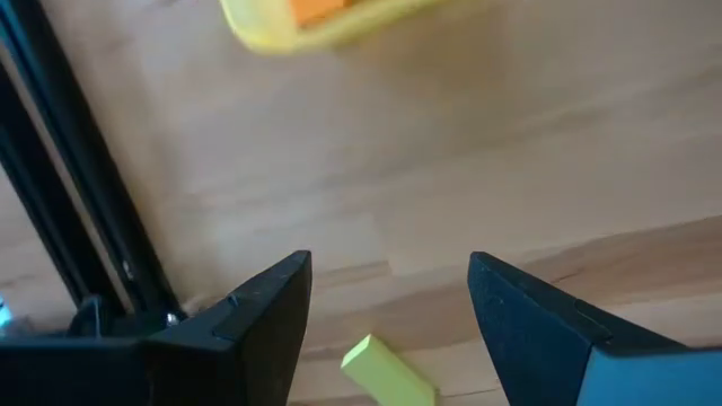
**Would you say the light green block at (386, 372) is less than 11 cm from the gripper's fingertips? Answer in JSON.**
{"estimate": false}

